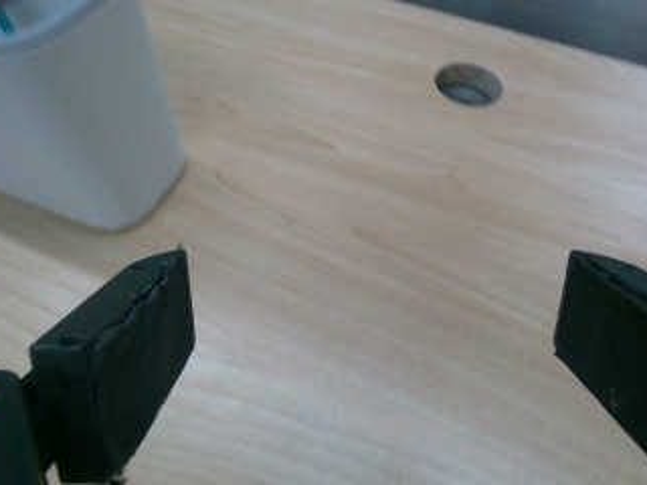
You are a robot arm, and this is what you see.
Q1. Seen from the camera, which is farther off, the spot at pixel (415, 221) or the holder at (39, 122)?
A: the spot at pixel (415, 221) B: the holder at (39, 122)
A1. A

Q2. Can you measure the spot at pixel (457, 120) to the holder at (39, 122)?
A: 34.3 centimeters B: 23.8 centimeters
A2. B

Q3. How far off is the spot at pixel (528, 259) from whoever took this picture?
A: 10.7 centimeters B: 23.4 centimeters
A3. B

Q4. the depth at the spot at pixel (215, 437)?
A: 18.4 centimeters B: 32.7 centimeters
A4. A

Q5. Between the spot at pixel (215, 437) and the spot at pixel (9, 263), how far is it?
A: 8.0 centimeters B: 14.2 centimeters C: 4.5 centimeters
A5. B

